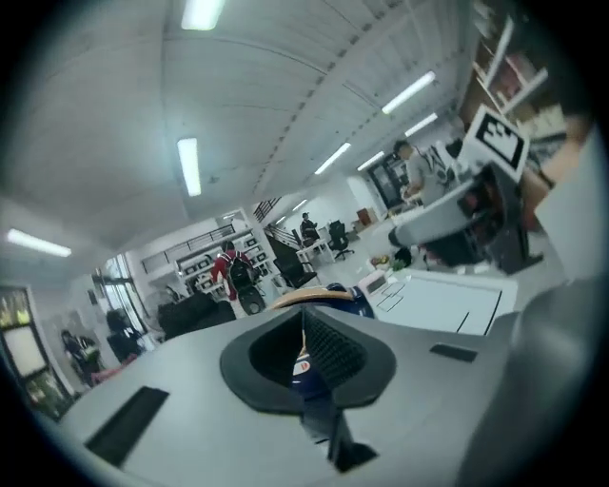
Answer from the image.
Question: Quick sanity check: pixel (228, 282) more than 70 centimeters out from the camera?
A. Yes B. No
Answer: A.

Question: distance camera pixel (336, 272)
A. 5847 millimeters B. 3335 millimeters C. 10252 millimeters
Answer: B.

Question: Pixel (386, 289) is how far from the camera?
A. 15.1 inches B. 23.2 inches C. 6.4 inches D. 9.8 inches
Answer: B.

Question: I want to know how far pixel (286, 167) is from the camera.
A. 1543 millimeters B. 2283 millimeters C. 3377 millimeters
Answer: C.

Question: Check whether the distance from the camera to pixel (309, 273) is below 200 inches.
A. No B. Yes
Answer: B.

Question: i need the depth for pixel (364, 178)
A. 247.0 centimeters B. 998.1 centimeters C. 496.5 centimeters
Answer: C.

